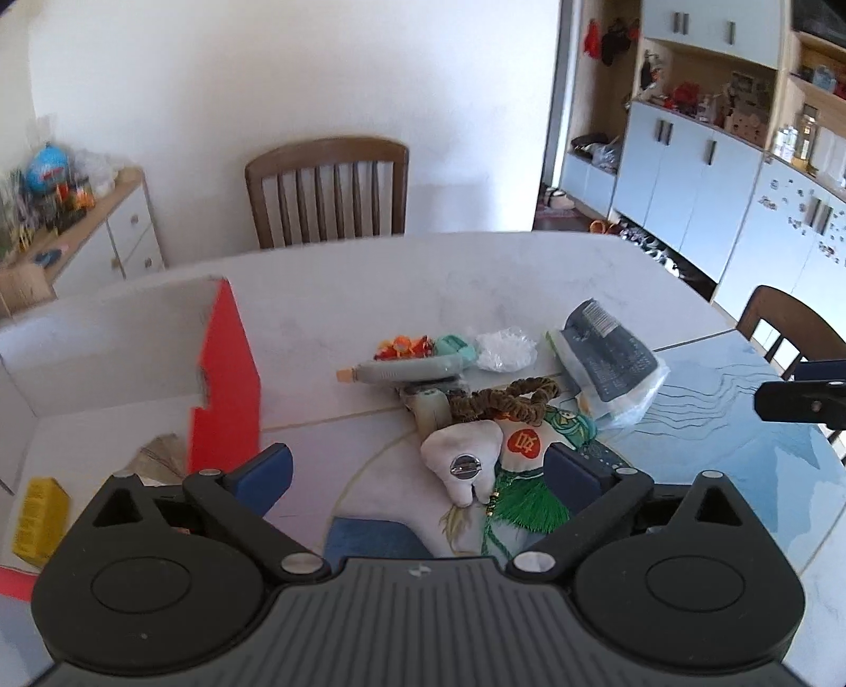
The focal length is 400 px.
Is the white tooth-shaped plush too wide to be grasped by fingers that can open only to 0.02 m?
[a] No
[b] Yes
b

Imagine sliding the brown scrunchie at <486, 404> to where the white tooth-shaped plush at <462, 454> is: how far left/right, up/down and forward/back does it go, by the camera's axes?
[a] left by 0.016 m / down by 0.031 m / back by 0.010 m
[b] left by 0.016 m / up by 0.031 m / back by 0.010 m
a

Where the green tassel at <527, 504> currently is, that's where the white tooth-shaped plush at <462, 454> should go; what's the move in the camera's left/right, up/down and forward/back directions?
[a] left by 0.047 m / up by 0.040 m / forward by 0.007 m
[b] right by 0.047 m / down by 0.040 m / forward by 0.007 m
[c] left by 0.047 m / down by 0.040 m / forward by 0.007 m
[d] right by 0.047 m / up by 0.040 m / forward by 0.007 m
b

